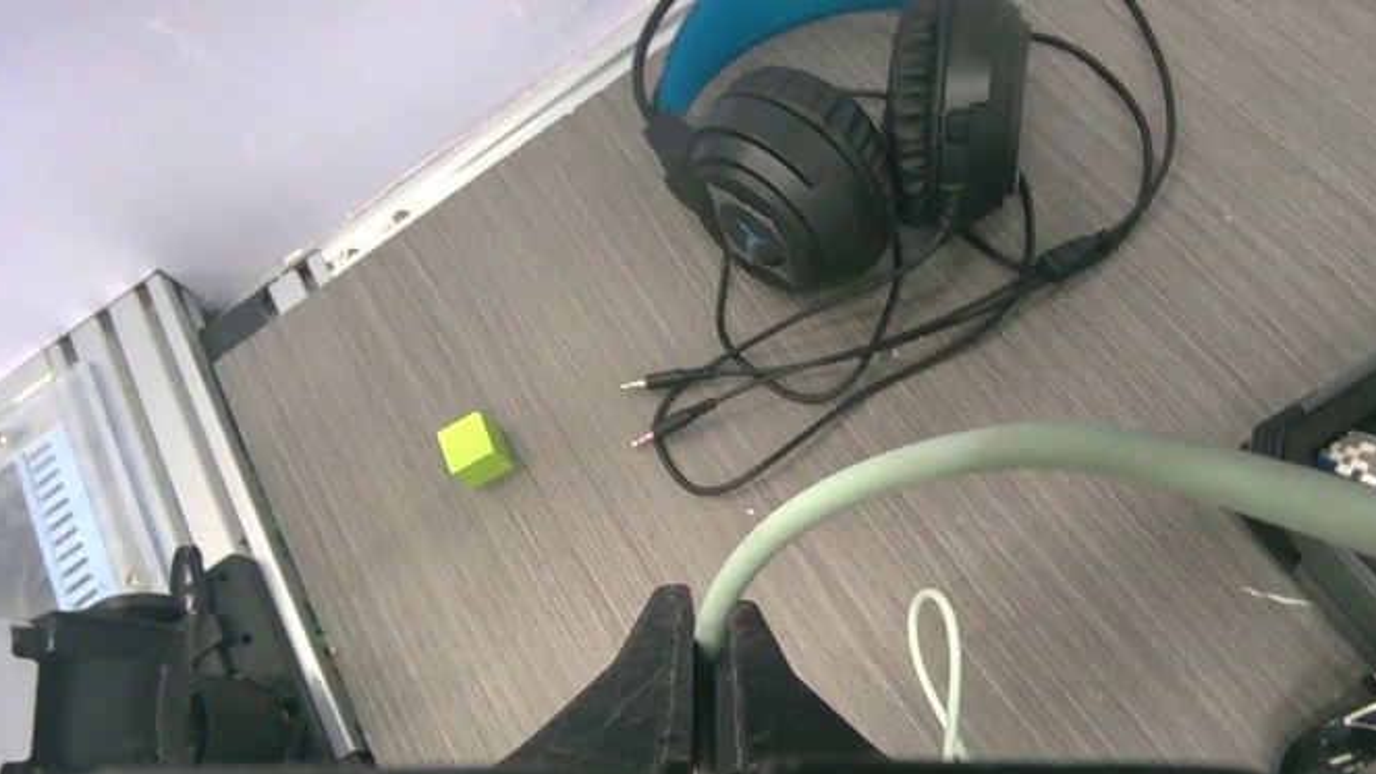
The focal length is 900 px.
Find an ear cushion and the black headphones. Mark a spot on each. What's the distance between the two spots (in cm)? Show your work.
Ear cushion: at (793, 88), depth ≈ 36.6 cm
Black headphones: at (800, 187), depth ≈ 36.4 cm
Difference in the image plane ≈ 4.2 cm
Depth difference = 36.6 - 36.4 = 0.2 cm
Straight-line distance = sqrt(difference in the image plane^2 + depth difference^2) = sqrt(4.2^2 + 0.2^2) = 4.2 cm
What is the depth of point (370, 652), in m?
0.450
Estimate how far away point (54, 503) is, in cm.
52.4
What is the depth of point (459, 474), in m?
0.445
